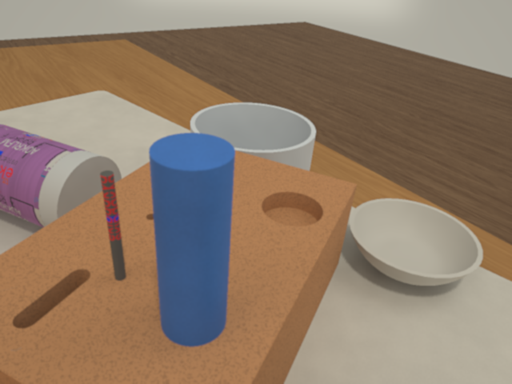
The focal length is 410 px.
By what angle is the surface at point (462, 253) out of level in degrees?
55
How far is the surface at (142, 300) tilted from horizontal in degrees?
0
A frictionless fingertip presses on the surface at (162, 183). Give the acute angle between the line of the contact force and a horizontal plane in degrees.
0
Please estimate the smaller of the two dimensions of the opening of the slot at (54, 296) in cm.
0.9
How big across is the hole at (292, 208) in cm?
3.3
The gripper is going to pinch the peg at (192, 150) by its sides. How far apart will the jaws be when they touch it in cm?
2.4
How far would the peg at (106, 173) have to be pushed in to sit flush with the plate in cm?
4.9
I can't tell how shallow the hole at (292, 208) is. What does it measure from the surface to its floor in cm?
1.1
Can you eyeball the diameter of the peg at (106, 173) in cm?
0.4
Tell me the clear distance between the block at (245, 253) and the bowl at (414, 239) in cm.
0.5
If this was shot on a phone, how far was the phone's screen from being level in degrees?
58
